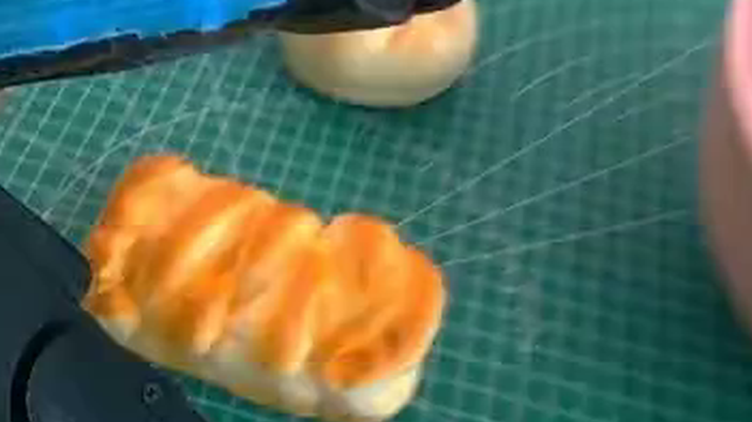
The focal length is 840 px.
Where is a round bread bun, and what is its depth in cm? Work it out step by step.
Pixel: (403, 65)
Endpoints: (297, 80), (477, 40)
Apparent size = sqrt((477 - 297)^2 + (80 - 40)^2) = 184 px
Actual size: about 6.9 cm
Distance from the camera = focal length * actual size / apparent size = 840 * 6.9 / 184 = 31.5 cm
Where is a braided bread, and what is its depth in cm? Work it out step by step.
Pixel: (226, 283)
Endpoints: (87, 239), (429, 345)
Apparent size = sqrt((429 - 87)^2 + (345 - 239)^2) = 358 px
Actual size: about 10.5 cm
Distance from the camera = focal length * actual size / apparent size = 840 * 10.5 / 358 = 24.6 cm
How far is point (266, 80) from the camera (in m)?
0.33
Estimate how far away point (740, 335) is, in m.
0.27
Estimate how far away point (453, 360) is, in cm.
26.8
